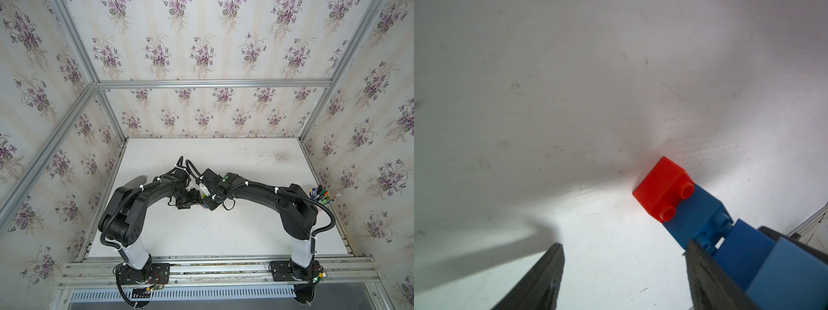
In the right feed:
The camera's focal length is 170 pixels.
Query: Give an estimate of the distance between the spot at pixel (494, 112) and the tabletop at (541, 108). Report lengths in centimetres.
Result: 1.6cm
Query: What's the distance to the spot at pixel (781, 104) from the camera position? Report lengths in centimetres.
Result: 14.9cm
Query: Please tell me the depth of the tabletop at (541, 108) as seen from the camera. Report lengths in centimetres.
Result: 6.9cm
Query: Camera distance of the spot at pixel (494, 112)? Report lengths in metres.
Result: 0.064m
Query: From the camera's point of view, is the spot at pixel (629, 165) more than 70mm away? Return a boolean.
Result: true
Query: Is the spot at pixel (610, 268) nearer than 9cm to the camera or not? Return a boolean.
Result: false
